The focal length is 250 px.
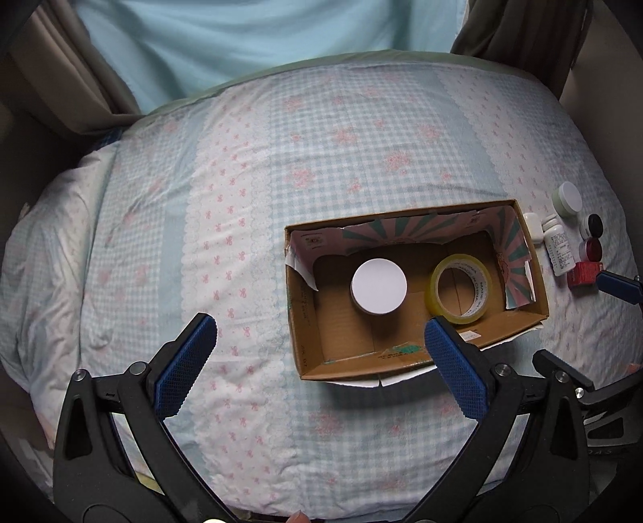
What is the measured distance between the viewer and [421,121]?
41.0 cm

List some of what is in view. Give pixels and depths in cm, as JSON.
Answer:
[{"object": "checked bedspread", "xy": [281, 161], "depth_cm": 42.0}]

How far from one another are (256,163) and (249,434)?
45.9 cm

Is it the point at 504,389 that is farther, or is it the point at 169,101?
the point at 169,101

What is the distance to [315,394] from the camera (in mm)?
296

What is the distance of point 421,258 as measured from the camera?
1.091ft

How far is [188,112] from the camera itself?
51.8cm

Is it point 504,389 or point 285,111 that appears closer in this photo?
point 504,389

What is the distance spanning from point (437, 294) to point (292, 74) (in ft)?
1.900

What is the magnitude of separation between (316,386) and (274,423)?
0.090 metres

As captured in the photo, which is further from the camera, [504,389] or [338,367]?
[338,367]

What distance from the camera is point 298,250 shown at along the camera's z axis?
0.957ft

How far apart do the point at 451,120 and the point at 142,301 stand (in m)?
0.708

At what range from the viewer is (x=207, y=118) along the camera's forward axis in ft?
1.623

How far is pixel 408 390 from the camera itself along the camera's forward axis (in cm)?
28.0

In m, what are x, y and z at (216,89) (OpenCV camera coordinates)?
(-0.288, -0.438, 0.529)

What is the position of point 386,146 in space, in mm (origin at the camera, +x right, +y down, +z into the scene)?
(114, -182, 401)

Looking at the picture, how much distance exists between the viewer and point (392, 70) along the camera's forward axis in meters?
0.468
